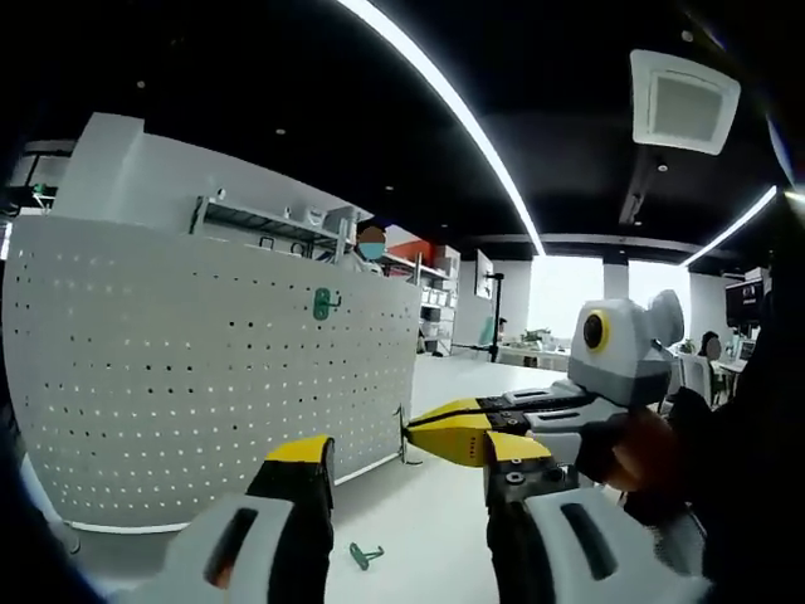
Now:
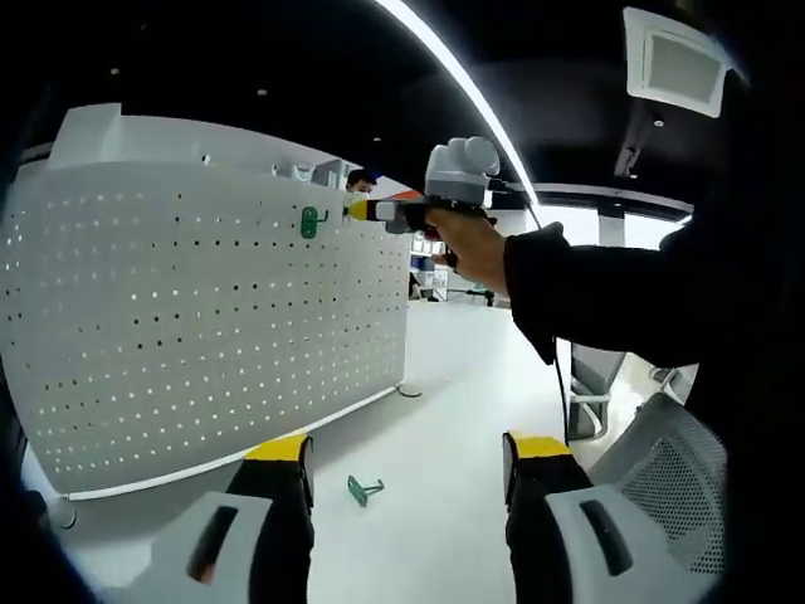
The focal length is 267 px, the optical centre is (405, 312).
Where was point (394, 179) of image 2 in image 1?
[404, 228]
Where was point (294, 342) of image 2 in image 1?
[303, 401]
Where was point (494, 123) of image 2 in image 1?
[503, 174]
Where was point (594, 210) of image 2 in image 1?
[599, 259]
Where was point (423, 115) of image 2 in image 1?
[434, 165]
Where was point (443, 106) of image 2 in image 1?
[454, 157]
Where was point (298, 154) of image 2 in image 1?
[312, 196]
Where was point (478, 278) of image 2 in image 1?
moved
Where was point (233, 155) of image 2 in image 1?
[248, 191]
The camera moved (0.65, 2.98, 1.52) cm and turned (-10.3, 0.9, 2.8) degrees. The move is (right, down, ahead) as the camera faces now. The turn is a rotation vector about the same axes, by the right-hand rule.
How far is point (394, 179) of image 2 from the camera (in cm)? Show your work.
In image 1: (404, 228)
Lens distortion: too large to triangulate
Depth ≈ 431.7 cm
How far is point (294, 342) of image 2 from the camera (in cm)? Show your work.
In image 1: (303, 401)
Lens distortion: too large to triangulate
Depth ≈ 34.4 cm
